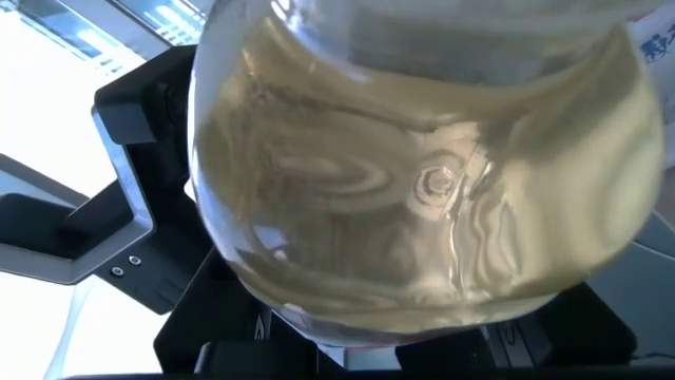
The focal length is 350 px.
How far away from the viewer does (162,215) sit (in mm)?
239

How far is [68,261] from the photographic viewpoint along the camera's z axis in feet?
0.84

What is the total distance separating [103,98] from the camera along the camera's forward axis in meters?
0.16

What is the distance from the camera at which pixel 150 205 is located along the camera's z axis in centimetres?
21.7

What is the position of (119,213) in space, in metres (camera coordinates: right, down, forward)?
(-0.153, 0.018, 0.244)

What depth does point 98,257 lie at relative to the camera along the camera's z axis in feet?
0.82

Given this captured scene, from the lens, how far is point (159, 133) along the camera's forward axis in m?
0.17

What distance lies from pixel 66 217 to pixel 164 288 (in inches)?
3.61

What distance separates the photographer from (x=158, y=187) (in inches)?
8.53

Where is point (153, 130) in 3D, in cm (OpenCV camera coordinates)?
(-8.9, -2.9, 16.9)

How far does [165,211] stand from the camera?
23.7cm

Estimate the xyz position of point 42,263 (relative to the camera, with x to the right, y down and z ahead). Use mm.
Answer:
(-211, 54, 248)

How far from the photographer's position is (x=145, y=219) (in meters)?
0.23

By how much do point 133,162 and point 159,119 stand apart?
4.0 centimetres
